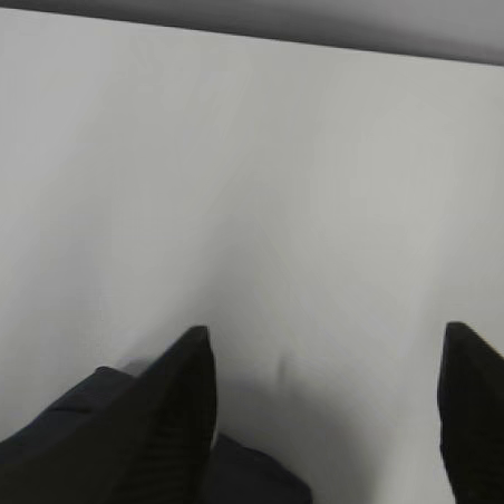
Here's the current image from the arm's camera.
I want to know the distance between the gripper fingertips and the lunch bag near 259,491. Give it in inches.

About 5.9 in.

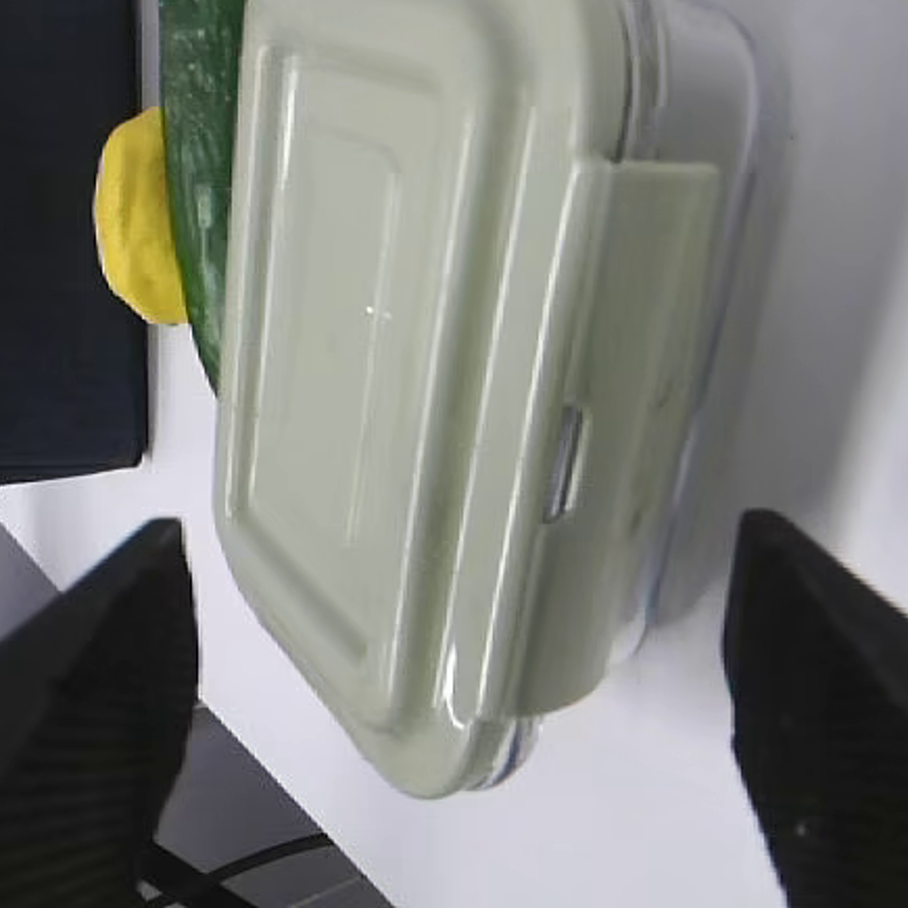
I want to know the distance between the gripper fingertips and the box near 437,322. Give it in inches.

About 1.6 in.

